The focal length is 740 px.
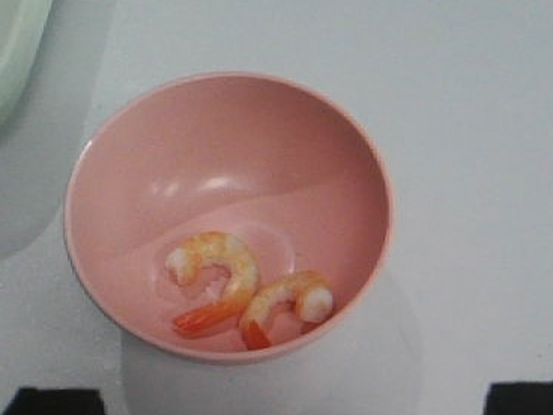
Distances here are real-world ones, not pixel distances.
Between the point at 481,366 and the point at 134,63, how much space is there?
24.1 centimetres

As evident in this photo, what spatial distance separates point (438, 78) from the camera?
412mm

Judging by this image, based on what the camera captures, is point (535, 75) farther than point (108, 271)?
Yes

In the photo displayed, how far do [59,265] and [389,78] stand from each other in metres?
0.202

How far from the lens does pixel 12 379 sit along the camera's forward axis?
327 millimetres

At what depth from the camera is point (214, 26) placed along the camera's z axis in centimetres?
42.6

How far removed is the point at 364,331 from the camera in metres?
0.341

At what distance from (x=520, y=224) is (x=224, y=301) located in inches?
6.06

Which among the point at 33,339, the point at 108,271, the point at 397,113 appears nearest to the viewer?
the point at 108,271

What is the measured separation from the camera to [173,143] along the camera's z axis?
34.4 centimetres

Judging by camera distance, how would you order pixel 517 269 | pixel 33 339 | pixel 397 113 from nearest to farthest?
pixel 33 339 → pixel 517 269 → pixel 397 113

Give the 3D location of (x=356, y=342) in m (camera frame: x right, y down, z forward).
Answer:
(0.037, 0.062, 0.339)

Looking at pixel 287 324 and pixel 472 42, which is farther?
pixel 472 42

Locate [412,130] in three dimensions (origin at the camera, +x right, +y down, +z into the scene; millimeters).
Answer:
(72, -41, 395)

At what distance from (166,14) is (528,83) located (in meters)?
0.206

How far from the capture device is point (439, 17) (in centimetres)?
43.3

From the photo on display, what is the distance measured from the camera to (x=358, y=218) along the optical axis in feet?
1.072

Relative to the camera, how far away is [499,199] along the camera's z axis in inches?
14.82

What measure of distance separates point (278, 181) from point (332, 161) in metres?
0.032

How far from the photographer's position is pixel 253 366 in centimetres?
33.3

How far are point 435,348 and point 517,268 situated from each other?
60 mm

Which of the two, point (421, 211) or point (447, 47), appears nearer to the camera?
point (421, 211)

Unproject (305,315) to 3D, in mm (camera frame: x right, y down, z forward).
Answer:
(12, 46, 312)
